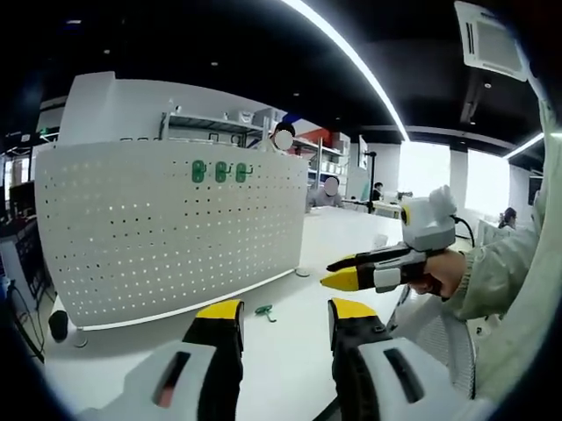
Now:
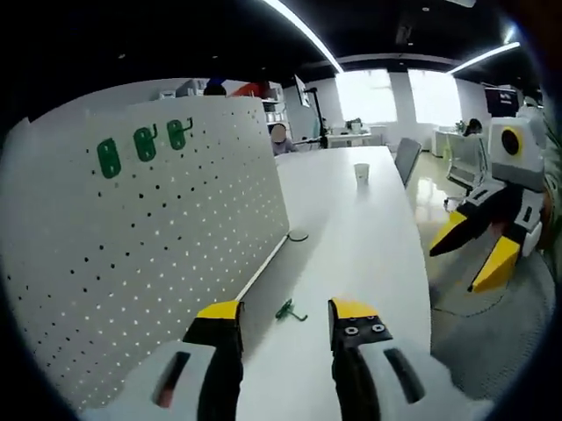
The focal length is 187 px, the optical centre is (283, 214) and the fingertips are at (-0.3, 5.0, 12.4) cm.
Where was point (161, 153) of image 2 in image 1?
[228, 180]
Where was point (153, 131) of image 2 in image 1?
[228, 166]
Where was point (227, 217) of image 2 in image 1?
[254, 236]
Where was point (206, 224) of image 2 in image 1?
[239, 234]
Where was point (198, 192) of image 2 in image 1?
[241, 213]
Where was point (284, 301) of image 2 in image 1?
[267, 306]
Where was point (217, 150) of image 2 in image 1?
[263, 191]
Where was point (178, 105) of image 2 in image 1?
[248, 155]
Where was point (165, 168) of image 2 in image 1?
[228, 190]
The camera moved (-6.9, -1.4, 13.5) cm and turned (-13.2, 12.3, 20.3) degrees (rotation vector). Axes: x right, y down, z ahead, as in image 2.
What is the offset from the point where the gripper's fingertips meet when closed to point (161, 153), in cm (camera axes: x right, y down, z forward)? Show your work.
In image 1: (228, 180)
Lens distortion: too large to triangulate
Depth by eye: about 19.0 cm
Right of the camera: about -15.6 cm
Down from the camera: about -7.8 cm
Offset = (right, down, depth) - fingertips = (-15.6, -7.8, 19.0) - (-0.3, 5.0, 12.4) = (-15.3, -12.8, 6.6) cm
Between the fingers? no
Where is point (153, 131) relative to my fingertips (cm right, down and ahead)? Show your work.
In image 1: (228, 166)
Lens distortion: too large to triangulate
Depth by eye: about 17.4 cm
Right of the camera: about -16.5 cm
Down from the camera: about -10.5 cm
Offset = (right, down, depth) - fingertips = (-16.5, -10.5, 17.4) - (-0.3, 5.0, 12.4) = (-16.2, -15.5, 5.0) cm
Between the fingers? no
